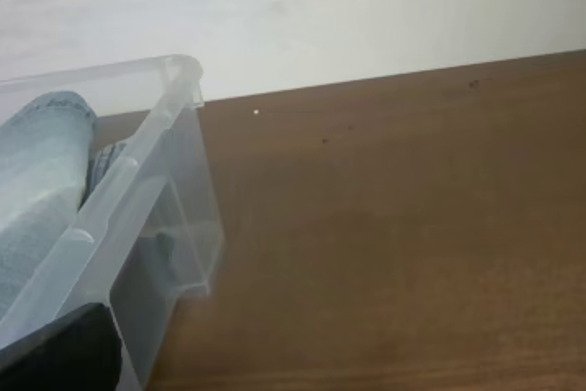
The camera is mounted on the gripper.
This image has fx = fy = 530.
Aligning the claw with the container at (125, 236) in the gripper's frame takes 10.2 cm left and 5.7 cm down.
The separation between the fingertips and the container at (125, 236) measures 16.0 cm.
